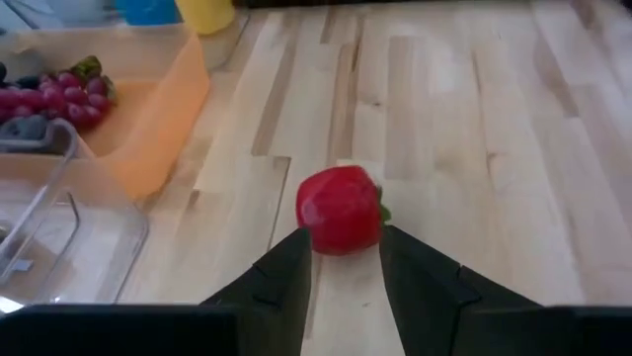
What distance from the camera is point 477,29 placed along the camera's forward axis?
390 millimetres

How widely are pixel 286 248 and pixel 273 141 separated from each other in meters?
0.247

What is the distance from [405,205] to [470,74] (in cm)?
18.3

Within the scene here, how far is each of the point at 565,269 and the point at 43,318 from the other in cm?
27.9

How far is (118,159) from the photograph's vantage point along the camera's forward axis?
248mm

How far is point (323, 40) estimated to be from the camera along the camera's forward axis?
1.353 feet

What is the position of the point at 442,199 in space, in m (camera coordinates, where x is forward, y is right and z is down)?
(0.263, 0.102, 0.015)

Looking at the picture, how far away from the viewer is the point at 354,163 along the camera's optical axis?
0.295 metres

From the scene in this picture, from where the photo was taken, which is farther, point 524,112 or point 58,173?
point 524,112

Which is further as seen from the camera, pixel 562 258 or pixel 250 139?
pixel 250 139

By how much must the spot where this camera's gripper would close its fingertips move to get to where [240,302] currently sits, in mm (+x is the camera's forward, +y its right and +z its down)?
(-51, -24, 3)

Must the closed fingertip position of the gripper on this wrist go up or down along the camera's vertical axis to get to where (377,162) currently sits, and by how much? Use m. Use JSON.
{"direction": "up", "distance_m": 0.036}

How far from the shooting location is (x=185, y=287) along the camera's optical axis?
246mm

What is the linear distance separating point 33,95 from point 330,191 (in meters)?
0.336

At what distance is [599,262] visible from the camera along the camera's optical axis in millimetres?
221

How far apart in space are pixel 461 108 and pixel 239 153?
0.227 m

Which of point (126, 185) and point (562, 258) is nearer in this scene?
point (562, 258)

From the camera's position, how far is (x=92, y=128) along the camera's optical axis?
1.189ft

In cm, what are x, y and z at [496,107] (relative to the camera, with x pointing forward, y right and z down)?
(31.4, 17.6, -7.3)

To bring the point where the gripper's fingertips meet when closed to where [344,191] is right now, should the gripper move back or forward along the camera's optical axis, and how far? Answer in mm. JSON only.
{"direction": "forward", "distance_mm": 99}

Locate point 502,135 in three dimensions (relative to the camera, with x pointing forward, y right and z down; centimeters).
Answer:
(29.4, 17.0, -4.1)

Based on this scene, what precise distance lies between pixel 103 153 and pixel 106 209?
75 millimetres

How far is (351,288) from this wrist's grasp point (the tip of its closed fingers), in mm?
136

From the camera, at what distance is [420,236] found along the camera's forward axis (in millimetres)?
248

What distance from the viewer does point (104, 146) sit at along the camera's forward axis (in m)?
0.343

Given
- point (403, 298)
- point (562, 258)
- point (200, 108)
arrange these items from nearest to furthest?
1. point (403, 298)
2. point (562, 258)
3. point (200, 108)

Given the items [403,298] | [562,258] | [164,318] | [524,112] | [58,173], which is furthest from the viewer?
[524,112]
